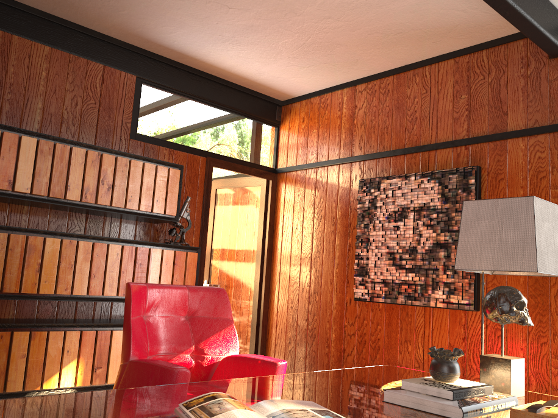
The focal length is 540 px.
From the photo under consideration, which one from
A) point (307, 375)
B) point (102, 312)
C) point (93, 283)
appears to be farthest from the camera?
point (102, 312)

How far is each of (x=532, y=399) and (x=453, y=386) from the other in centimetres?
45

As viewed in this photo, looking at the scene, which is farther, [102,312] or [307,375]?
[102,312]

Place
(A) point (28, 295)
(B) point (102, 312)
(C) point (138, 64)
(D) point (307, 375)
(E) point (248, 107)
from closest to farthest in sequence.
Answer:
(D) point (307, 375) → (A) point (28, 295) → (B) point (102, 312) → (C) point (138, 64) → (E) point (248, 107)

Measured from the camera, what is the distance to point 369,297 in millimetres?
3726

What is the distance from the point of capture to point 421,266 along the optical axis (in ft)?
11.3

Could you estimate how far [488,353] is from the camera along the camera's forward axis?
3.12 metres

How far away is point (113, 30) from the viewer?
3.57 meters

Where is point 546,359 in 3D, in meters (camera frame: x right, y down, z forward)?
(1.43, 0.80, 2.89)

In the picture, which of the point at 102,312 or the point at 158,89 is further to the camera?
the point at 158,89

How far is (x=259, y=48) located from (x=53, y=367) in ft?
7.81

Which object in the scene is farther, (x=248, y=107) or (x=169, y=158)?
(x=248, y=107)

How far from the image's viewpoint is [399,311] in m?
3.60

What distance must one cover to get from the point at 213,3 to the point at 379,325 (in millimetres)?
2322

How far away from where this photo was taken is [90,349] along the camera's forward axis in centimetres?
315

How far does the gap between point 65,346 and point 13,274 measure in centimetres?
51

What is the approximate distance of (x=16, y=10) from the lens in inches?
129

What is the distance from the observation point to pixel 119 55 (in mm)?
3721

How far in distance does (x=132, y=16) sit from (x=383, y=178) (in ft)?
6.43

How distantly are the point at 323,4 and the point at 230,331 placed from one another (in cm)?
188

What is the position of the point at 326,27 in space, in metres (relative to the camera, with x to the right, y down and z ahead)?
(0.29, -1.12, 3.33)

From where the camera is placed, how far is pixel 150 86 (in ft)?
12.8

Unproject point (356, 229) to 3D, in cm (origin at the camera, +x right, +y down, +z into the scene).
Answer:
(57, 15, 396)
